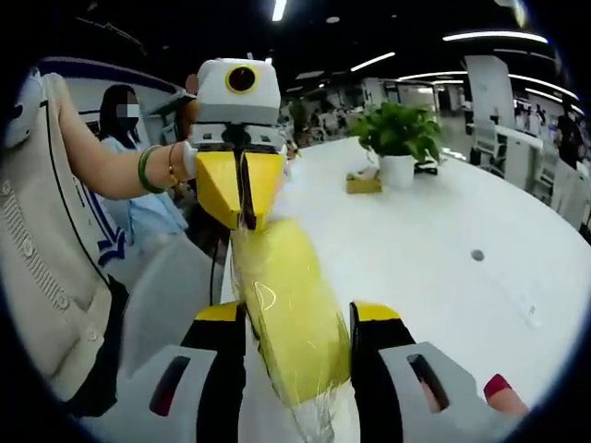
Measured point to point, the yellow silicone block seen at (x=278, y=268) and the small yellow box seen at (x=363, y=183) are 26.1 inches apart.
In camera coordinates, the white table seen at (x=443, y=231) has a depth of 16.1 inches.
Comparing how far the small yellow box seen at (x=363, y=183) and the potted plant seen at (x=399, y=138) are from the camera, the nearer is the potted plant.
Between the spot at pixel (x=421, y=247) and the yellow silicone block seen at (x=278, y=268), the one lying at greater depth is the spot at pixel (x=421, y=247).
